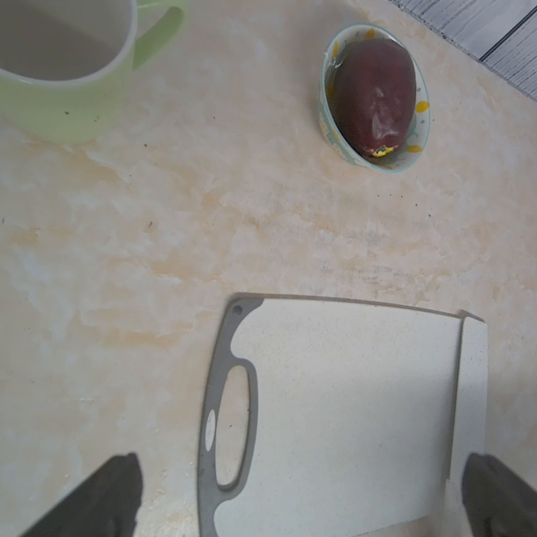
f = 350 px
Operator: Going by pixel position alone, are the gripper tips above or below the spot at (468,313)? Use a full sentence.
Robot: The gripper tips appear below the spot at (468,313) in the frame.
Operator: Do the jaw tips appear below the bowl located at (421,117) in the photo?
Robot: Yes.
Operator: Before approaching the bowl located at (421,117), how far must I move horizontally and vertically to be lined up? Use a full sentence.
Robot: The end effector points straight at the bowl located at (421,117) after shifting 12.7 centimeters to the right and 5.4 centimeters up.
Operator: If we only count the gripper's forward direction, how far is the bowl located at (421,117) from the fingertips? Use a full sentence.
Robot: The forward offset of the bowl located at (421,117) from the gripper's fingertips along the approach axis is 29.2 centimeters.
